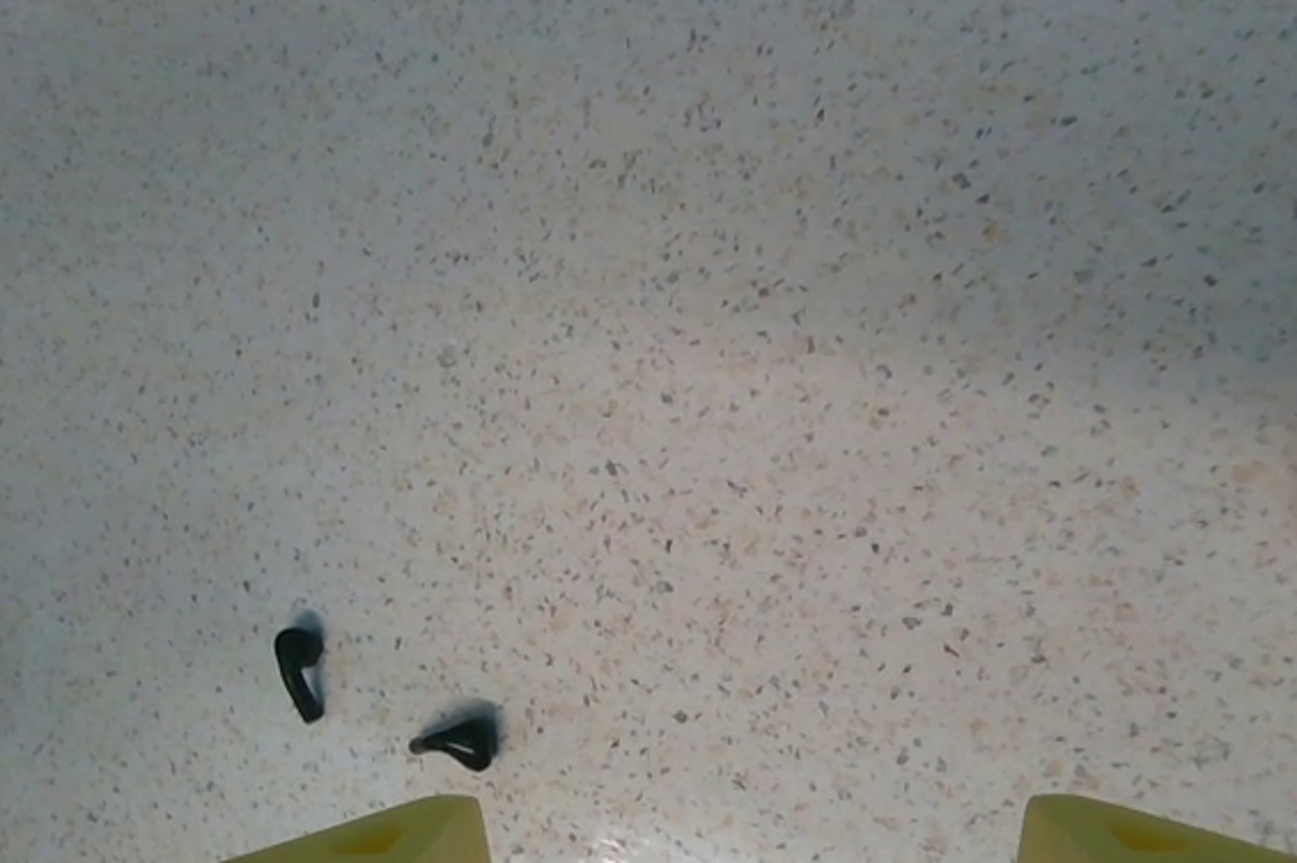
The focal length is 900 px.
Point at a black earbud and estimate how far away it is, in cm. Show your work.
Location: (299, 671)
Opposite edges: (298, 627), (298, 712)
Span in the image = 712 - 627 = 85 px
Real span: about 2.8 cm
Distance = focal length * real span / span in the image = 900 * 2.8 / 85 = 29.6 cm
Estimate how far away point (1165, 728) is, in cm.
20.6
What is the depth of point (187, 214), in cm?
34.3
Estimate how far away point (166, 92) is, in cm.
35.2
